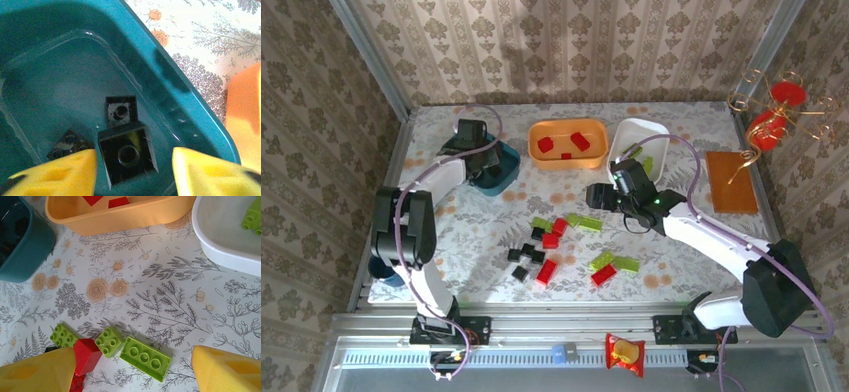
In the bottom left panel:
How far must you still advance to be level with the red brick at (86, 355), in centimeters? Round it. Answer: 9 cm.
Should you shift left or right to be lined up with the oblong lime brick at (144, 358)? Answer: Right.
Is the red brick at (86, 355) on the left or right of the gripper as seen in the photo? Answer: Left.
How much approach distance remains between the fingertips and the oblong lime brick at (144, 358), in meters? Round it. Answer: 0.08 m.
